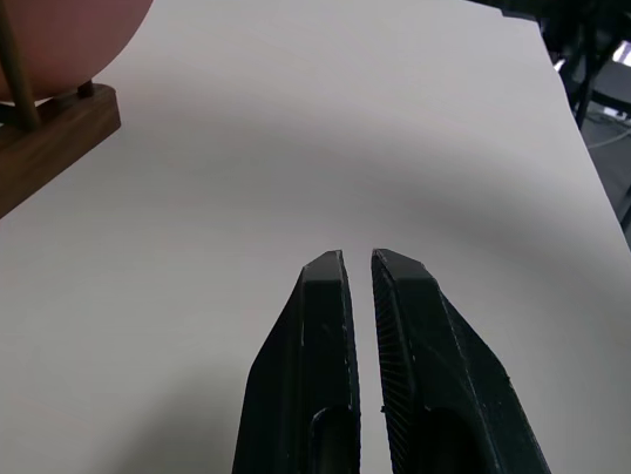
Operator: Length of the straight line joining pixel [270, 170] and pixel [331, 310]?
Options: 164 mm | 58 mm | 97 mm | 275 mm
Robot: 164 mm
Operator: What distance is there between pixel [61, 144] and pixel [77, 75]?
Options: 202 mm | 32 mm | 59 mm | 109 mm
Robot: 32 mm
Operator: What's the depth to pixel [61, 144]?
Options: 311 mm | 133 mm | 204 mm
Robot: 204 mm
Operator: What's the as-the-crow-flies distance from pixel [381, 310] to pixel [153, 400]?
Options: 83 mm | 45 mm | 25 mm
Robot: 83 mm
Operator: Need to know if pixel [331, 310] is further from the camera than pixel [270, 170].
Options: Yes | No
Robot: No
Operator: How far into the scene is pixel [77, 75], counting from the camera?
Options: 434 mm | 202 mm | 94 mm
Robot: 202 mm
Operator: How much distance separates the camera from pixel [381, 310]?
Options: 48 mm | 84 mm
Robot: 84 mm
